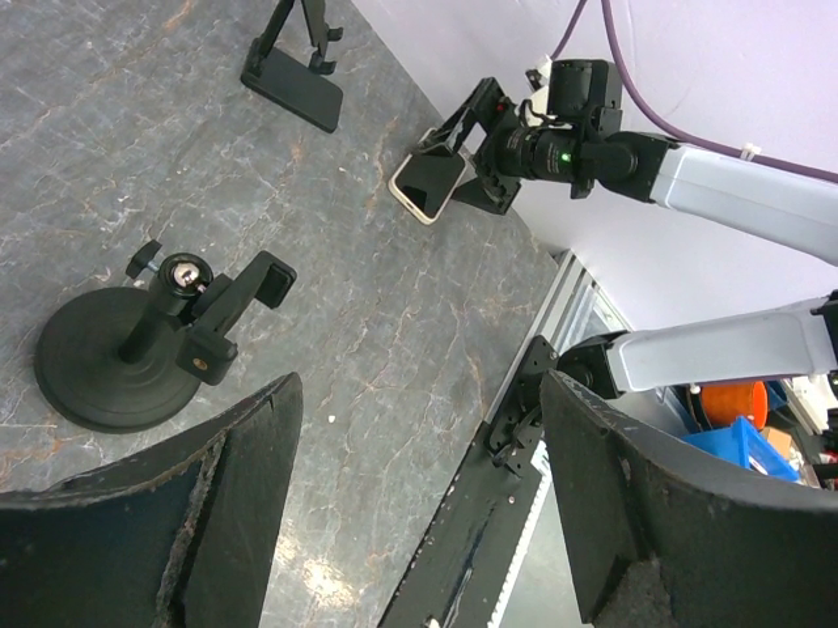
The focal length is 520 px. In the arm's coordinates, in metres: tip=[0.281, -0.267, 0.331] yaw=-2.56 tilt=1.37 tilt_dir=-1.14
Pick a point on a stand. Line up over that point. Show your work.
Stand: at (123, 353)
Spot straight below the gripper: (171, 486)
Offset right in the image ≈ -0.056 m
Offset up in the image ≈ 0.085 m
Image right, in the arm's axes = (cos(yaw), sin(yaw)) = (cos(-2.56), sin(-2.56)) = (-0.836, -0.549)
Image up, in the arm's axes = (-sin(yaw), cos(yaw)) = (0.549, -0.836)
Move = offset right × image right + offset up × image up = -0.056 × (-0.836, -0.549) + 0.085 × (0.549, -0.836) = (0.093, -0.040) m
Goal = tip + move = (0.281, -0.267) + (0.093, -0.040) = (0.374, -0.307) m
Length of the move = √(0.093² + (-0.040)²) = 0.101 m
Lined up to begin with (within 0.02 m)? 0.101 ≥ 0.02, so no
